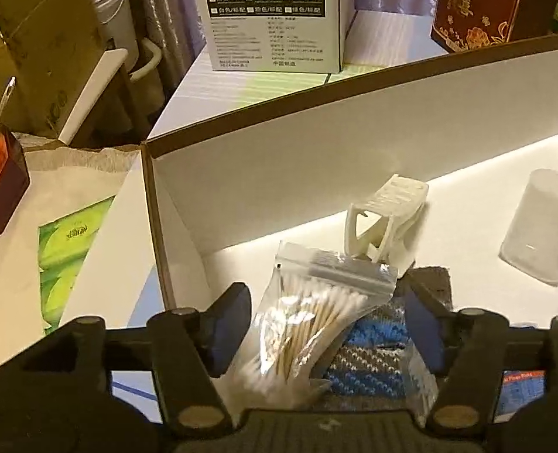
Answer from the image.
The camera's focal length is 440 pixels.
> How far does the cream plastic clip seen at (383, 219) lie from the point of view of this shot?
22.9 cm.
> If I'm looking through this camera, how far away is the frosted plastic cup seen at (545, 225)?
28.3 cm.
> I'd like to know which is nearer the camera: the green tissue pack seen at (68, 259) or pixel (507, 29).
Pixel (507, 29).
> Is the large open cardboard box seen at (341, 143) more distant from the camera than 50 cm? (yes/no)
No.
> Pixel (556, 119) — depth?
31.0 cm.
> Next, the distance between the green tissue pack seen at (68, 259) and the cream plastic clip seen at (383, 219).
46.9 cm.
